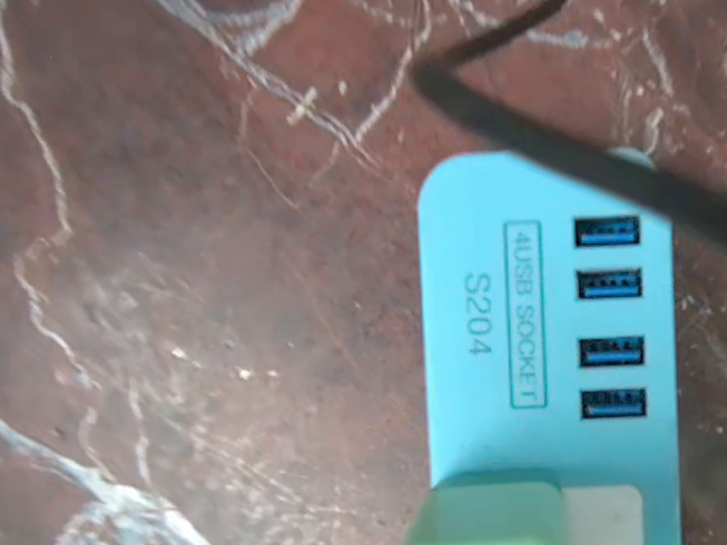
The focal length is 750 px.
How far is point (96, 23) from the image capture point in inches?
7.99

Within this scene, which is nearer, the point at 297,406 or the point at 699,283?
the point at 699,283

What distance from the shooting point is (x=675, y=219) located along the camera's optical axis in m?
0.164

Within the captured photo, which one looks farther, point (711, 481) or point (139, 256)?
point (139, 256)

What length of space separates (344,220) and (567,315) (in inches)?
2.50

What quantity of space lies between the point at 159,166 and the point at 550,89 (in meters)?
0.093

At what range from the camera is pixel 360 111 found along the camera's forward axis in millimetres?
186

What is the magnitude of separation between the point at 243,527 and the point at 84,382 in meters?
0.049

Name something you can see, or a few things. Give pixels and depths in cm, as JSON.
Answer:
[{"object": "sharp power strip", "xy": [469, 425], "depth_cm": 14.5}]

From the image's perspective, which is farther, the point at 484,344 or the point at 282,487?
the point at 282,487

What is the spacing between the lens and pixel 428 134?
181 millimetres

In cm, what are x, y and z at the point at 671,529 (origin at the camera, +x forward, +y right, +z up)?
(13.3, 5.9, -4.7)

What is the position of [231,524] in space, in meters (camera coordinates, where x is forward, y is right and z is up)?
(0.188, -0.030, -0.057)

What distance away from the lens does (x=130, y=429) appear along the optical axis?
0.643 feet

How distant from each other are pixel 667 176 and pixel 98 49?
0.442 ft

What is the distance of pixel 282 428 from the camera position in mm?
186

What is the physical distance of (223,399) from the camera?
0.190m

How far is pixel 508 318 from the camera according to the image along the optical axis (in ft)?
0.472
